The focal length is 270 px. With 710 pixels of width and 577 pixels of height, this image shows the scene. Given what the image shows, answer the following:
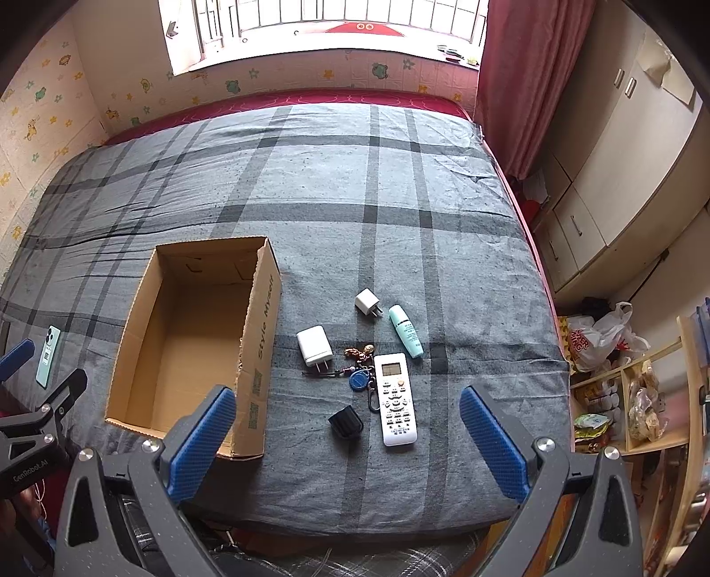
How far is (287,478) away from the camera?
1.052 feet

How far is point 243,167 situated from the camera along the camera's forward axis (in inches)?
24.39

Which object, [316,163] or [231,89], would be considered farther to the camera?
[231,89]

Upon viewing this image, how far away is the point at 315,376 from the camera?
1.295 feet

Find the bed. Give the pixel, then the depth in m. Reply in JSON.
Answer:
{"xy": [400, 200], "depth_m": 0.562}

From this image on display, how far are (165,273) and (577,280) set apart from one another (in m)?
1.408

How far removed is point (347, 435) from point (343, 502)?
10.3 centimetres

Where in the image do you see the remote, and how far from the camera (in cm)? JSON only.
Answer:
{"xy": [395, 400], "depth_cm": 36.7}

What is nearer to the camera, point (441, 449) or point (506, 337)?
point (441, 449)

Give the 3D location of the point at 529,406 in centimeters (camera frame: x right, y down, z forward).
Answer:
(29.0, 15.9, 35.2)

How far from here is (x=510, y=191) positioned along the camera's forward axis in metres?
0.656

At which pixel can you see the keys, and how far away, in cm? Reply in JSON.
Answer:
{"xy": [360, 369], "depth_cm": 40.1}

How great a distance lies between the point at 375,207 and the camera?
54.9 cm

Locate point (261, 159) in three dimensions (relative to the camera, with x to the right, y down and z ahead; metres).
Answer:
(-0.241, -0.403, 0.634)

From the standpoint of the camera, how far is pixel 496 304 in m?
0.445

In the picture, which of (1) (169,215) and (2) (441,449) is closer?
(2) (441,449)

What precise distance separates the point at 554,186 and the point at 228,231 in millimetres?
1382

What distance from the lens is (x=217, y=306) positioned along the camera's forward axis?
44.5 centimetres

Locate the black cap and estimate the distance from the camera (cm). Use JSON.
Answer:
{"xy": [345, 423], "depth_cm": 33.8}

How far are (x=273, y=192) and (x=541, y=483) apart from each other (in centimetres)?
64.9

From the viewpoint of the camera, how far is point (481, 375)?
388mm

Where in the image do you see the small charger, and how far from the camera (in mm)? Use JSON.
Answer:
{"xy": [367, 303], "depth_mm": 430}

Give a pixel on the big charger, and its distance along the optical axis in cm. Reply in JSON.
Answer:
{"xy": [314, 345], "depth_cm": 39.6}
